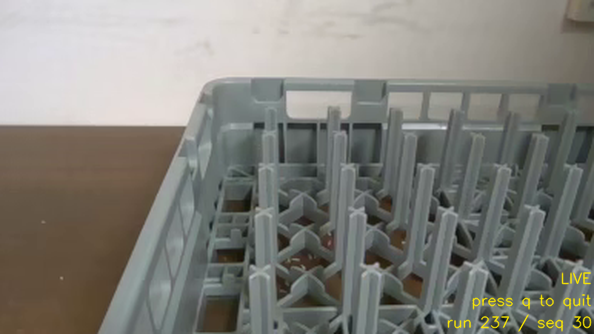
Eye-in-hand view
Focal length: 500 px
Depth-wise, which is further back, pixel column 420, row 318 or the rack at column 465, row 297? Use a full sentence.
Ranking pixel column 420, row 318 and the rack at column 465, row 297 by depth, the farther comes out as pixel column 420, row 318.

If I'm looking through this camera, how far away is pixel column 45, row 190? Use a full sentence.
Relative to the camera, pixel column 45, row 190 sits at a depth of 19.3 in.

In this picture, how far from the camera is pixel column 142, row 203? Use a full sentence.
From the lens, pixel column 142, row 203 is about 18.5 in away.

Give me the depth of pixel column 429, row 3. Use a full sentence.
The camera is separated from pixel column 429, row 3 by 22.7 in.

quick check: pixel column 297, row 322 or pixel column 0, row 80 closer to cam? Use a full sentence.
Of pixel column 297, row 322 and pixel column 0, row 80, the one in front from the camera's view is pixel column 297, row 322.

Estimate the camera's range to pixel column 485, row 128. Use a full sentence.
Pixel column 485, row 128 lies at roughly 18.3 in from the camera.

